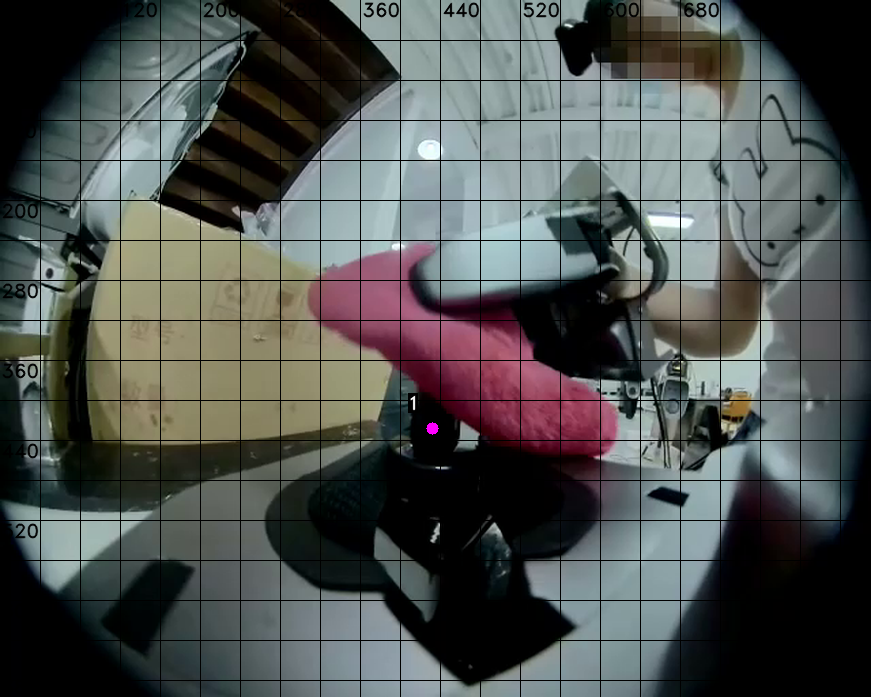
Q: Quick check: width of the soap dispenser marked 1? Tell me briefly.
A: I'd put it at 1.7 cm.
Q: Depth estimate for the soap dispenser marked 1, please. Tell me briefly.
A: Estimated at 6.8 cm.
